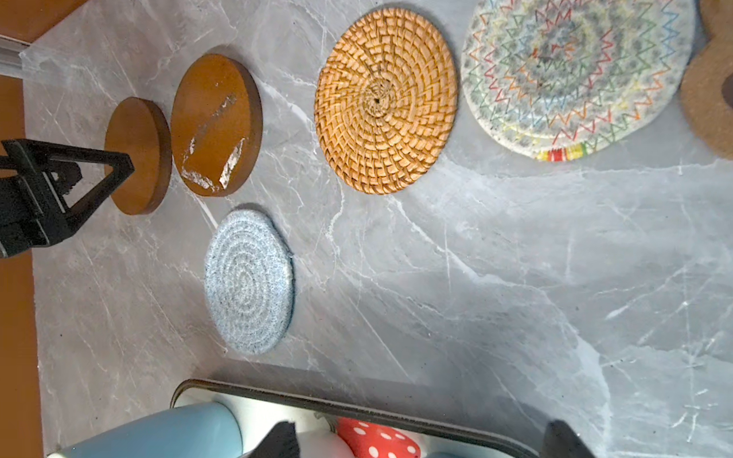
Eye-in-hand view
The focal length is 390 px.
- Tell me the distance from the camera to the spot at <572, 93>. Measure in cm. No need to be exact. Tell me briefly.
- 17 centimeters or so.
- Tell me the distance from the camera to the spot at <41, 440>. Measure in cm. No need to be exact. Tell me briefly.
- 66 centimeters or so.
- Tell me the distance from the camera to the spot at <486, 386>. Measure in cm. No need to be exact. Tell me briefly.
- 21 centimeters or so.
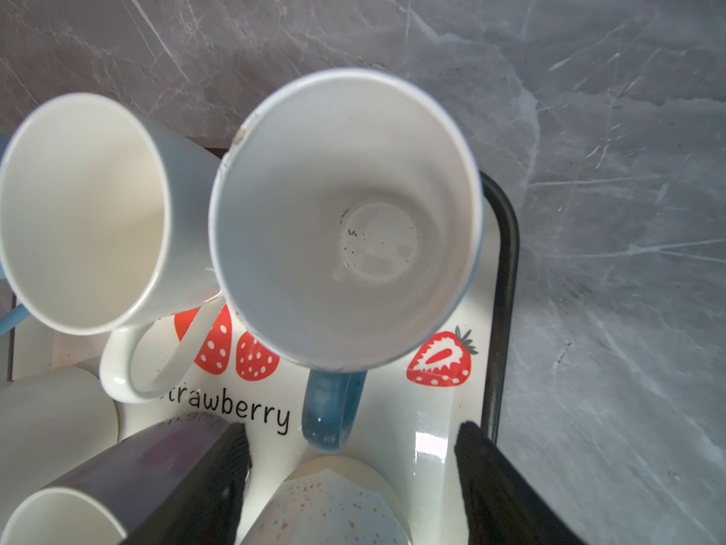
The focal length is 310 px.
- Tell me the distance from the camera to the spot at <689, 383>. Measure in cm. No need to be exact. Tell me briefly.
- 17 centimeters or so.
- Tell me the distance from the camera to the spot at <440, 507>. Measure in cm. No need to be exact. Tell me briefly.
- 19 centimeters or so.
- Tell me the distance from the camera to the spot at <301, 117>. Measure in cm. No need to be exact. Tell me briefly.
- 10 centimeters or so.
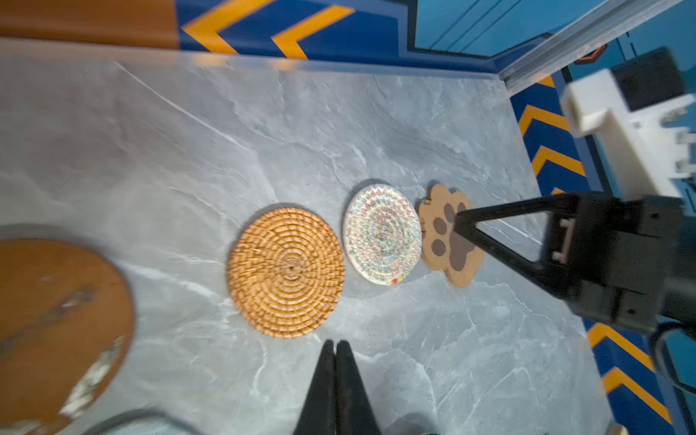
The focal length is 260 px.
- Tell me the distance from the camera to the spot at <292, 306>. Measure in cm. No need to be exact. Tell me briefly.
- 23 centimeters or so.
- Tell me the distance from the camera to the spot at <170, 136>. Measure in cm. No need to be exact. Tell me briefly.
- 21 centimeters or so.
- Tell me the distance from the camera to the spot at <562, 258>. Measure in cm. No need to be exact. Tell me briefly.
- 17 centimeters or so.
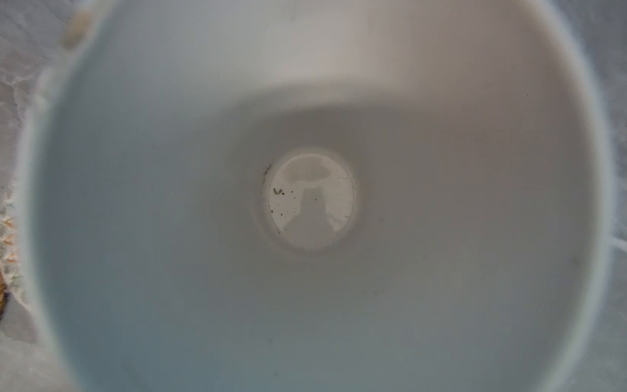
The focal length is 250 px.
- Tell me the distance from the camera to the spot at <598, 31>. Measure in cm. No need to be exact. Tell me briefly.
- 15 centimeters or so.
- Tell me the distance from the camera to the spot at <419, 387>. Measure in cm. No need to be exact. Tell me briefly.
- 5 centimeters or so.
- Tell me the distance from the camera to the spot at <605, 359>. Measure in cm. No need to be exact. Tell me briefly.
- 15 centimeters or so.
